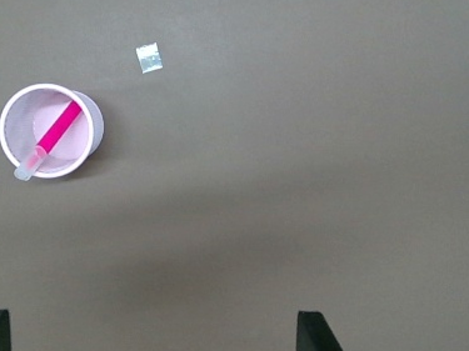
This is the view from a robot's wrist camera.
Which direction and how far sideways to align the fingertips with the pink marker?
a: 13 centimetres right
b: 13 centimetres left
=> b
How far does the hand have to reach forward to get level with the pink marker?
a: 10 centimetres
b: 33 centimetres
c: 6 centimetres
d: 18 centimetres
=> b
How much higher or lower than the tool line is the pink marker, as seen by the wrist camera?
a: 3 centimetres down
b: 3 centimetres up
=> b
